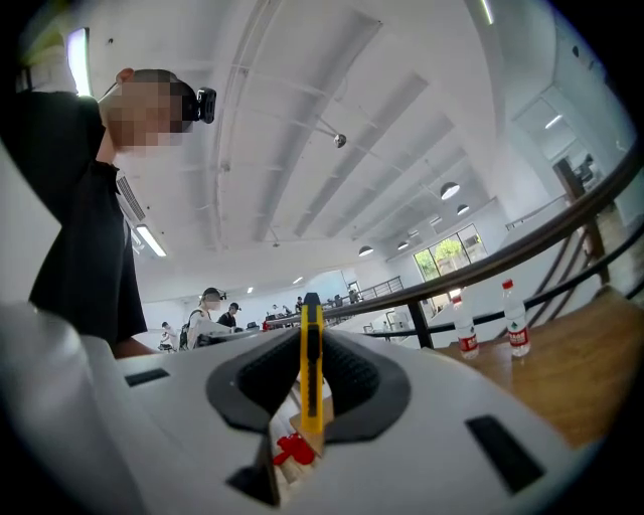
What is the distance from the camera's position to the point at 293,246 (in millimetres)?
5149

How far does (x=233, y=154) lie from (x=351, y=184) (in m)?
2.875

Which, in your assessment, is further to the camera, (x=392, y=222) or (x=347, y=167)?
(x=392, y=222)

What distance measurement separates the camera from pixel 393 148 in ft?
9.277

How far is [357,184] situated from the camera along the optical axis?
378.1 cm

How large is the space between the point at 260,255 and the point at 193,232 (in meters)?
2.025

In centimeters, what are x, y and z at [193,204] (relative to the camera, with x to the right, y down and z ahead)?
(-234.9, -100.3, 235.7)

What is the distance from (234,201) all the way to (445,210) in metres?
7.218

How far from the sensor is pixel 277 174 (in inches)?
109.37

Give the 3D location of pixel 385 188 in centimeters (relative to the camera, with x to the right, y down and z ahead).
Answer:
(203.2, -198.8, 395.8)

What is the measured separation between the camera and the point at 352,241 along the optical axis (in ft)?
20.854

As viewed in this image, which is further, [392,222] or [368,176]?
[392,222]

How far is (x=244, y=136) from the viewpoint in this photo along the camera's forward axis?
1825mm

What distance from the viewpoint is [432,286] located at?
1.788 feet

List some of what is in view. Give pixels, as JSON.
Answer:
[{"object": "slim yellow knife", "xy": [310, 337]}]

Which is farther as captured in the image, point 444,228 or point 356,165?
point 444,228

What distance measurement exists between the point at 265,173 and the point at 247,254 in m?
2.585

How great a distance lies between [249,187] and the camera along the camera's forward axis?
2794mm
